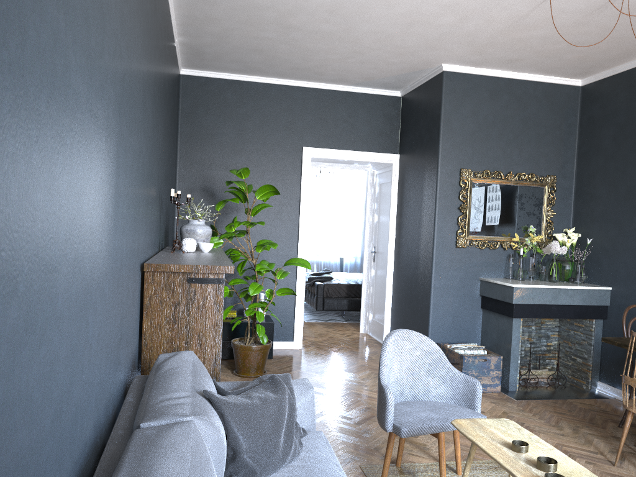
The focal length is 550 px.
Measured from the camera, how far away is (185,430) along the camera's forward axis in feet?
5.25

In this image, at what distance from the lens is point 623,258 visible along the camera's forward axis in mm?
4939

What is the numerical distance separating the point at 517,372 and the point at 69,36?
472cm

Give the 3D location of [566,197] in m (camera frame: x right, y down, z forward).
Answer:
(2.53, -0.50, 5.61)

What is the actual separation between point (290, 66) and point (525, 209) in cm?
276

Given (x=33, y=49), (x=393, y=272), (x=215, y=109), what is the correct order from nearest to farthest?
(x=33, y=49)
(x=215, y=109)
(x=393, y=272)

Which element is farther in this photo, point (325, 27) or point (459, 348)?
point (459, 348)

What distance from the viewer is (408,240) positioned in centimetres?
600

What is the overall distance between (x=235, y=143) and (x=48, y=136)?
506 centimetres

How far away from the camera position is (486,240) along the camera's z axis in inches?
213

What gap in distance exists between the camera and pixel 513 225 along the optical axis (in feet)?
18.0

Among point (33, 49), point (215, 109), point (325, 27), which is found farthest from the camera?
point (215, 109)

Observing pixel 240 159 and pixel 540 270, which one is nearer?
pixel 540 270

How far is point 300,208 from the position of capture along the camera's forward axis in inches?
243

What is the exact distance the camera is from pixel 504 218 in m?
5.46

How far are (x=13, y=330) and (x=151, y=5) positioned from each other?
2350 mm

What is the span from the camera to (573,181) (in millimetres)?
5622

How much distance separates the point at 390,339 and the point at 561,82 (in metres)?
3.79

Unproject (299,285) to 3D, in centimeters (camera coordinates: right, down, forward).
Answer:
(-21, 43, 621)

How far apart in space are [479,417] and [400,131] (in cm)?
405

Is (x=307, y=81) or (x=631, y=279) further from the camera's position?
(x=307, y=81)

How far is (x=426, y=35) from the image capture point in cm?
451

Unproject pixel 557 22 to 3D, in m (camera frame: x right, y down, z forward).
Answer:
(1.78, -1.67, 4.09)
